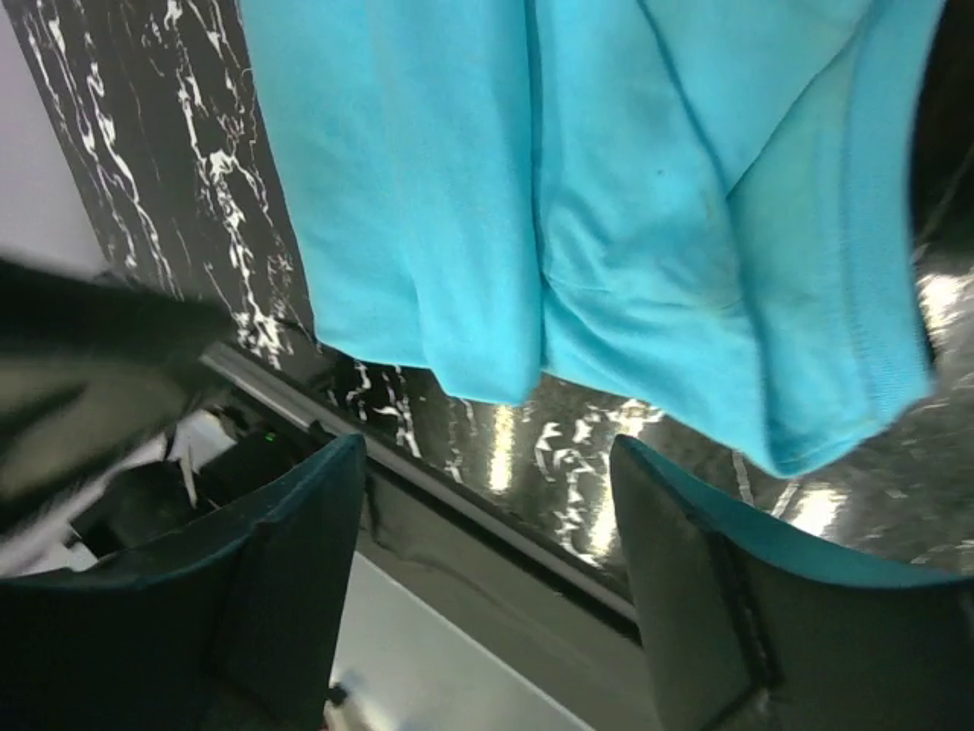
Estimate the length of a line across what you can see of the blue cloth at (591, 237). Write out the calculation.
Physical size ≈ 22.8 cm
Endpoints: (299, 237), (909, 237)
Apparent size = 909 - 299 = 610 px
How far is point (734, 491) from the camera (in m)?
0.241
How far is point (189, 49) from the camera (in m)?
0.319
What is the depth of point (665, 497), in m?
0.101
